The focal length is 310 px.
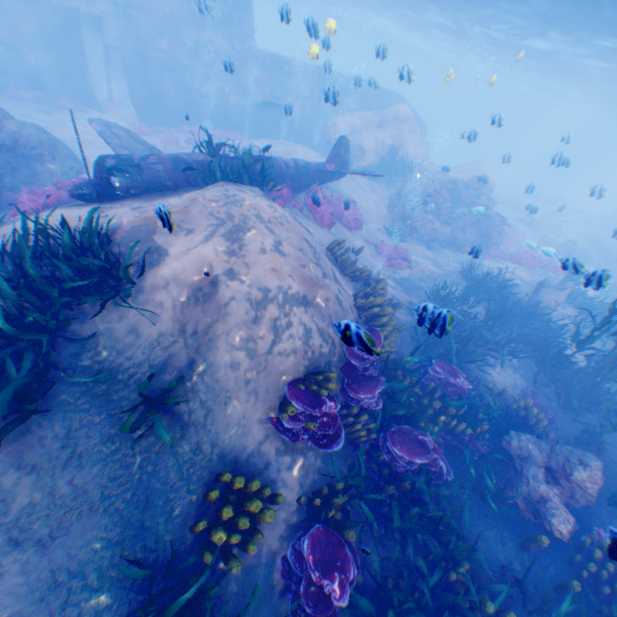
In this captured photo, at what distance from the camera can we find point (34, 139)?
1192cm

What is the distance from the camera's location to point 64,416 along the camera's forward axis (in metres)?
4.58

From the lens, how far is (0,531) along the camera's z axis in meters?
3.76

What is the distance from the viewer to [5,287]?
430 cm

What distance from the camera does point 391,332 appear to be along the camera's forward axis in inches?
363

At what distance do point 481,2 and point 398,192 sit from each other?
1454 cm

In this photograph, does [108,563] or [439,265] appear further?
[439,265]

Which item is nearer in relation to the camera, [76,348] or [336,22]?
[76,348]

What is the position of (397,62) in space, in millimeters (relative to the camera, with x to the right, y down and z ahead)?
(21174, -58486, 73250)

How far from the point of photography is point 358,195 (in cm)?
1789

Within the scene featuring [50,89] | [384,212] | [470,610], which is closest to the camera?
[470,610]

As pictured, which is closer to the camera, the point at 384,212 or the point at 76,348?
the point at 76,348

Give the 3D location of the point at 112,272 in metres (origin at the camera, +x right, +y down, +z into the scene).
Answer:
(-3.40, -0.63, 5.34)

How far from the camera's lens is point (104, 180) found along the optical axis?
24.5 feet

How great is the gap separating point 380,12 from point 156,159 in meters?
38.7

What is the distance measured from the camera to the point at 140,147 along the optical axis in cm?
1193

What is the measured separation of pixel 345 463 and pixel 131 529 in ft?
12.4

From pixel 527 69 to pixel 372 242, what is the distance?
38.5 m

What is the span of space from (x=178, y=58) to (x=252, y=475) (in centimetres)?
2816

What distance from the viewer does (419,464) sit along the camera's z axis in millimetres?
6336

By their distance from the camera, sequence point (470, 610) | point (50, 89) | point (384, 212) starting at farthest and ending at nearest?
point (50, 89) > point (384, 212) > point (470, 610)

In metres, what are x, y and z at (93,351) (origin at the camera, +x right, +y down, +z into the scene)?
(-3.48, 0.70, 5.01)

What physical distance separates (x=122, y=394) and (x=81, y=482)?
49.0 inches
